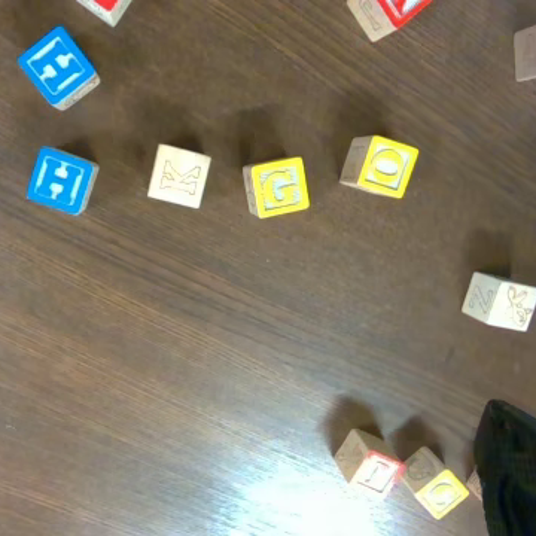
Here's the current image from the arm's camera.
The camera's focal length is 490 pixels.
To move the block @ column 55, row 66 to the centre of the picture, should it be slid right or left?
(A) right
(B) left
Answer: A
For a grab at the centre of this view, which way would the grab be too far relative to the block @ column 55, row 66, right or left?
(A) left
(B) right
Answer: B
To shove the blue-framed cube @ column 63, row 176 toward the middle of the image, which side of it do you press on, left or right?
(A) right
(B) left
Answer: B
